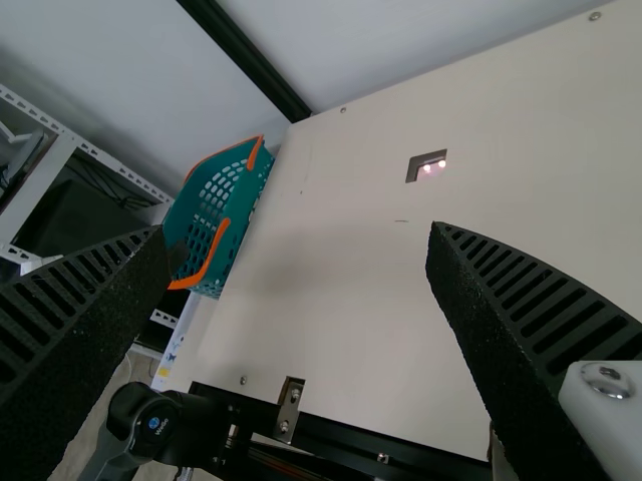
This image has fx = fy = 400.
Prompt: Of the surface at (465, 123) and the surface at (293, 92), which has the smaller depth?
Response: surface at (465, 123)

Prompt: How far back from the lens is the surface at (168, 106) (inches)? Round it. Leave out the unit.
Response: 43

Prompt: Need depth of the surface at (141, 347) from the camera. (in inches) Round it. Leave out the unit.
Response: 65

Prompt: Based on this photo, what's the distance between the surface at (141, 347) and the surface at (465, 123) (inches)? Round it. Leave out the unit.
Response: 62

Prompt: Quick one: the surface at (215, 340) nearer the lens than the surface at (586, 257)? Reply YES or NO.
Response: NO.

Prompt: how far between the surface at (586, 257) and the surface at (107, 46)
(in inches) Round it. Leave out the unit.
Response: 43

